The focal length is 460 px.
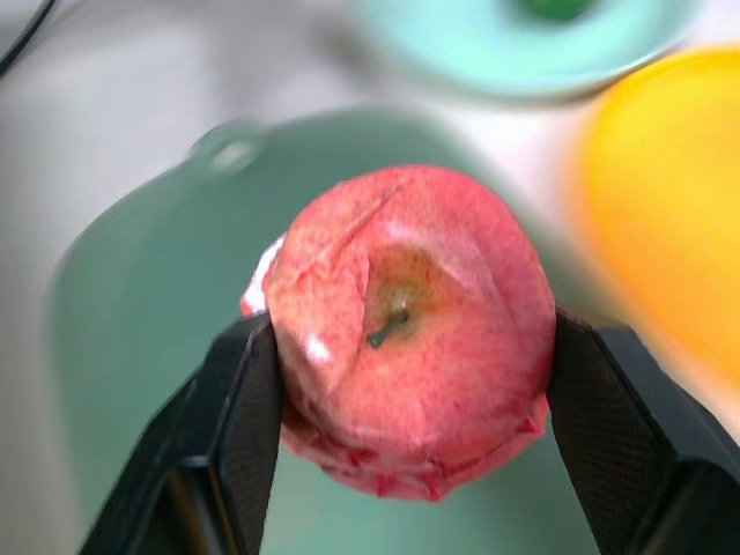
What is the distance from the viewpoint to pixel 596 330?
2.98 inches

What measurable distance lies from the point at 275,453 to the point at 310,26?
0.893 feet

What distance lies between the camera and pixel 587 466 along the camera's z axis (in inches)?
2.92

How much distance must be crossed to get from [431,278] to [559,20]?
0.25 metres

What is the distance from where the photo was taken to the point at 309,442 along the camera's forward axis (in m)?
0.09

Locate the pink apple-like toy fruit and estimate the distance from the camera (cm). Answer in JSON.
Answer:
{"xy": [412, 331], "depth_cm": 8.6}

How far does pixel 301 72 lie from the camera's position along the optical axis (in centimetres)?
26.0

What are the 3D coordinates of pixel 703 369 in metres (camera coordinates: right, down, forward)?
(0.127, 0.035, 0.169)

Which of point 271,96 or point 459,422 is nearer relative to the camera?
point 459,422

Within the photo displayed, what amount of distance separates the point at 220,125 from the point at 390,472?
0.697 feet

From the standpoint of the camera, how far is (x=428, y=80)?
252mm

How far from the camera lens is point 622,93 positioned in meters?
0.23

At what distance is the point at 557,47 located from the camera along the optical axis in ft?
0.82

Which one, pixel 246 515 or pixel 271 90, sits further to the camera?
pixel 271 90

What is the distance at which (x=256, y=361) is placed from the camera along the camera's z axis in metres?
0.07

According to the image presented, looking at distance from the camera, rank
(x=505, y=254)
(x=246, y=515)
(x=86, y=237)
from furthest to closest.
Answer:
(x=86, y=237), (x=505, y=254), (x=246, y=515)

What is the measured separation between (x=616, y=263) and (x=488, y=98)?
11.0cm

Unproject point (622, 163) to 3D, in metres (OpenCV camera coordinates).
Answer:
(0.124, -0.054, 0.216)
